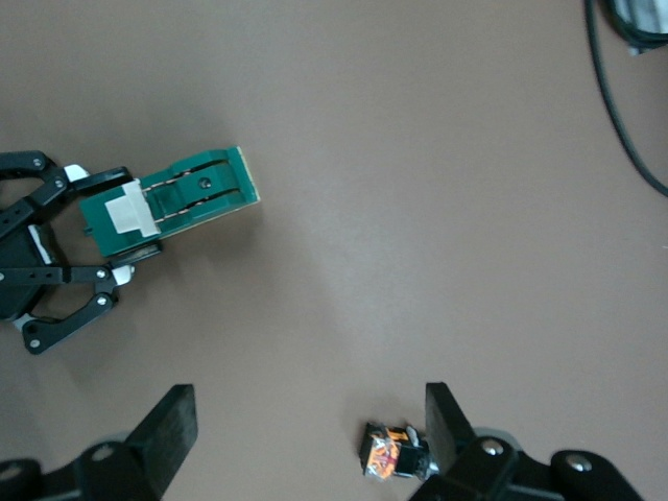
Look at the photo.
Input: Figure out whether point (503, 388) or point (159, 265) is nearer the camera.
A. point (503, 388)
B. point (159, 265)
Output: B. point (159, 265)
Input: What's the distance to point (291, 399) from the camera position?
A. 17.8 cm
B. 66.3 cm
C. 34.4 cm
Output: C. 34.4 cm
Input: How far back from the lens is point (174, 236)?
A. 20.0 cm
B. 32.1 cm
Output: B. 32.1 cm
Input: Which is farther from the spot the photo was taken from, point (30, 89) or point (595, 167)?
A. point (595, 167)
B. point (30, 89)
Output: A. point (595, 167)
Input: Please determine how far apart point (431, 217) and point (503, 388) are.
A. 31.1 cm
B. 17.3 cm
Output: B. 17.3 cm
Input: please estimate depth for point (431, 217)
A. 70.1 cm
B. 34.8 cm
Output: B. 34.8 cm
